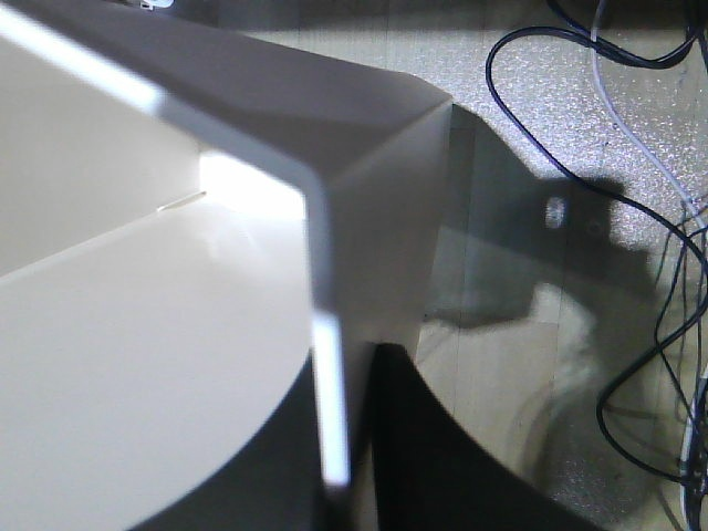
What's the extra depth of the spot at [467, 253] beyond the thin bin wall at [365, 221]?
0.610 m farther.

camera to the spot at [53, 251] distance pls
Roughly 0.412 m from the viewpoint.

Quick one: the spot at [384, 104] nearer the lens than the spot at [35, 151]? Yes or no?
Yes

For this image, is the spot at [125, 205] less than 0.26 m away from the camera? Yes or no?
No

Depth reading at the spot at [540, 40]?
0.653 m from the camera.

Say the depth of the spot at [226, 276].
Roughly 0.425 m from the viewpoint.

